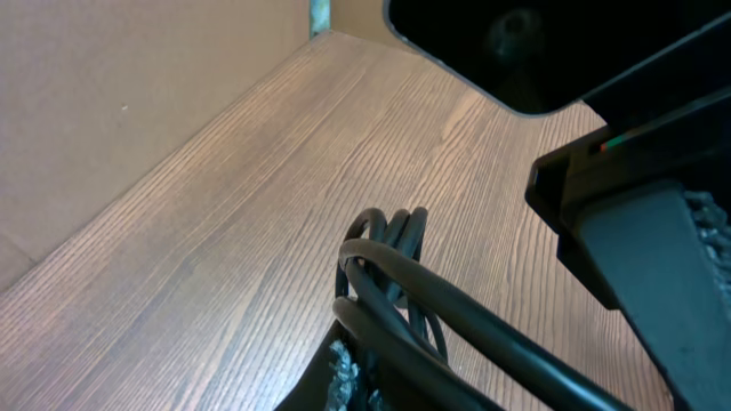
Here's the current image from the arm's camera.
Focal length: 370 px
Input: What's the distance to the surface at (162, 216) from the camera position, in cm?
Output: 51.6 centimetres, roughly.
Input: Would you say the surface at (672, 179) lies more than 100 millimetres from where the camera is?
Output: No
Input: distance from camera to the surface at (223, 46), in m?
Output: Estimated at 0.604 metres.
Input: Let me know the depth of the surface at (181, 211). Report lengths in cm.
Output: Close to 52.3 centimetres.
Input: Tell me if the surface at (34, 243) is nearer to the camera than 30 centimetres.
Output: No
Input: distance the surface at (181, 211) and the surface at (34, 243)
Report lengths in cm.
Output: They're about 16.5 centimetres apart.
